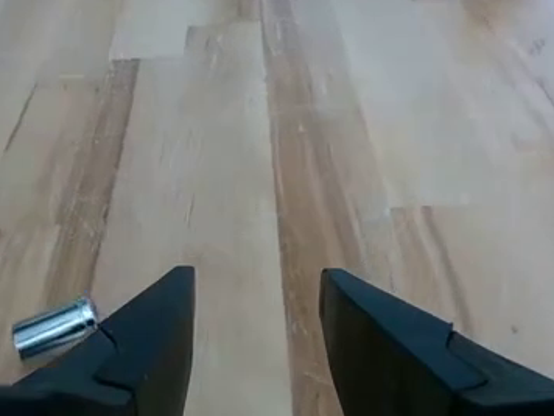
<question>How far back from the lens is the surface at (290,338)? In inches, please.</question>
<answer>6.6 in</answer>
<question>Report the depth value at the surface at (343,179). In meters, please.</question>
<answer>0.216 m</answer>
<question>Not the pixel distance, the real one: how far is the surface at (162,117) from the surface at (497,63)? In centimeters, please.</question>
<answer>17.2 cm</answer>
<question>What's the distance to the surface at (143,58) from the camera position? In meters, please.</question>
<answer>0.276 m</answer>
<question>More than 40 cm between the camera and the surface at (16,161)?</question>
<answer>nope</answer>
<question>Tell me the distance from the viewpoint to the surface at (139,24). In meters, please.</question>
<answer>0.300 m</answer>
